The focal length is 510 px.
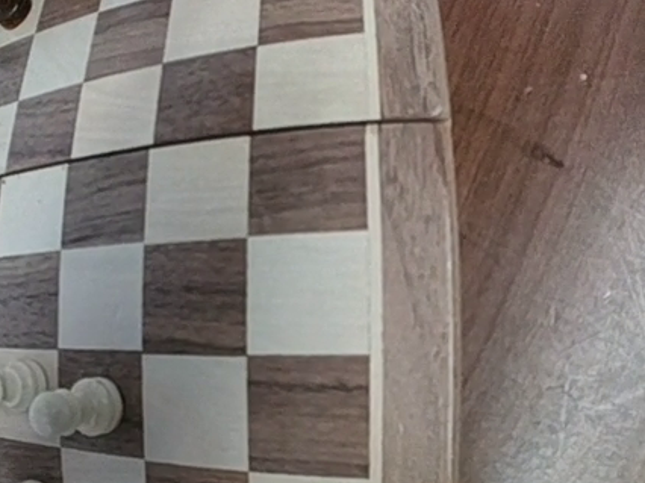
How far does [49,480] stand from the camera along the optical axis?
128 millimetres

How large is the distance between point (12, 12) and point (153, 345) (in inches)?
5.77

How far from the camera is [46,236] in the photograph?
143 millimetres

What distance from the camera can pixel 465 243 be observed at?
0.143 m

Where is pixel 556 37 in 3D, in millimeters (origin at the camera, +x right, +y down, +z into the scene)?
(77, -70, 150)

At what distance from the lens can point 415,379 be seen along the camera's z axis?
0.374 ft

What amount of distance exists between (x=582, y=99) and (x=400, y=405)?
110 millimetres

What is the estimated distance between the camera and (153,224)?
13.5 cm

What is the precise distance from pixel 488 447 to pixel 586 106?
0.108 meters

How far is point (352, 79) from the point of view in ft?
0.432

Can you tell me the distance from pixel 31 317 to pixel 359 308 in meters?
0.101

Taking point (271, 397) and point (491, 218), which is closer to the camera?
point (271, 397)

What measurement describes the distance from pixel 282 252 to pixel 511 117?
0.082 meters

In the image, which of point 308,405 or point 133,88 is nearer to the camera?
point 308,405

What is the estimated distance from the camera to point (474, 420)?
132 mm

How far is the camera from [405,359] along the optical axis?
115 millimetres

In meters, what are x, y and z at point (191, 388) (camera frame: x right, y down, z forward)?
(-0.034, 0.037, 0.124)

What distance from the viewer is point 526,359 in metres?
0.133

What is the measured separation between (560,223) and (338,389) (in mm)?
80

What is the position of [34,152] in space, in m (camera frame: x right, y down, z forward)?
(-0.095, -0.032, 0.151)

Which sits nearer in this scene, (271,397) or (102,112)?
(271,397)
